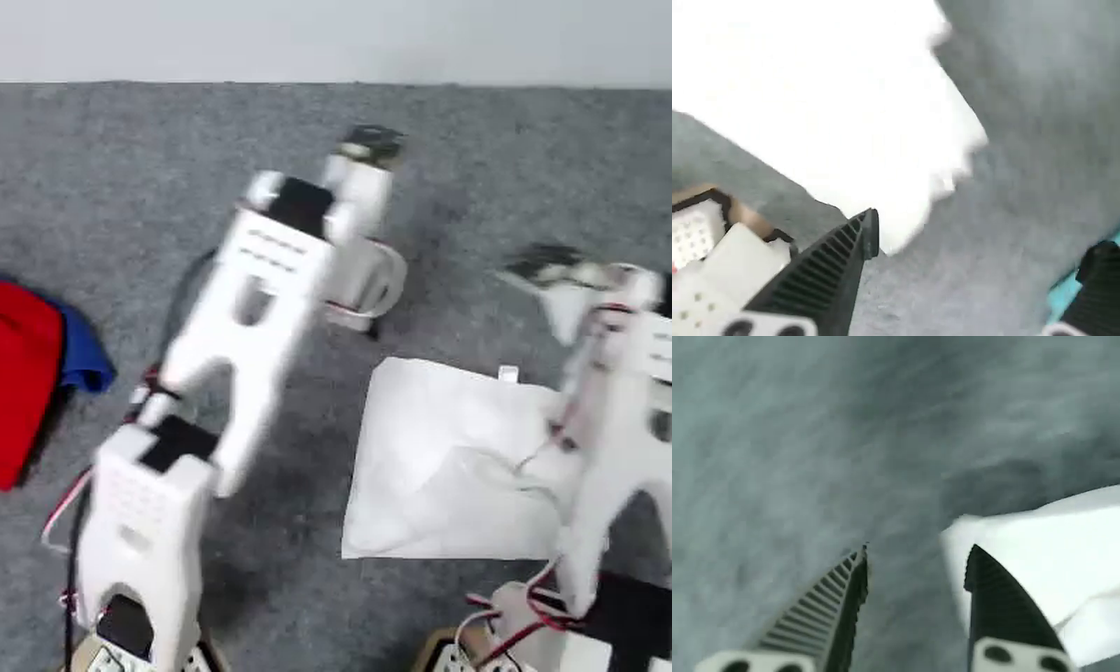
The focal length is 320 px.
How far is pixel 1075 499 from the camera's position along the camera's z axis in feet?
0.655

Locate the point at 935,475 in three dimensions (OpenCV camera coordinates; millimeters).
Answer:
(25, -18, 193)

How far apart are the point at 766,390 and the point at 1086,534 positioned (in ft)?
0.706

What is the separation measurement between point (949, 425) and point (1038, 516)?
0.081m

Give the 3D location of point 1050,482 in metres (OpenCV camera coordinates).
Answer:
(0.097, -0.014, 0.196)

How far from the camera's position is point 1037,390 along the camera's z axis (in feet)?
0.605

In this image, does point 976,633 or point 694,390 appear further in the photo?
point 694,390

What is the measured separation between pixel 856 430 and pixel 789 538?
7.9cm

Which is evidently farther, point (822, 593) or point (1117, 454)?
point (1117, 454)

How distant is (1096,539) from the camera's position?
0.676 ft

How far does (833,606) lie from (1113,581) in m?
0.206

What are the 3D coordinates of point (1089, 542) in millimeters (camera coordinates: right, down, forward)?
(126, 24, 206)

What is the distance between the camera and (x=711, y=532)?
0.196 metres

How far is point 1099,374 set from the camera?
0.183m

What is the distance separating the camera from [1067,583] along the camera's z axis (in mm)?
213

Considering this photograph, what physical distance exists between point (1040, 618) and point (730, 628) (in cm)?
20.0

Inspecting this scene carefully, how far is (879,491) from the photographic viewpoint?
0.637ft

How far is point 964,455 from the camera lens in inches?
7.53

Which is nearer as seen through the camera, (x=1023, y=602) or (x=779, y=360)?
(x=1023, y=602)

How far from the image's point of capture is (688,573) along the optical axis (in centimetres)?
20.1

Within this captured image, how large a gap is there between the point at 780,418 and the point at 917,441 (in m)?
0.080
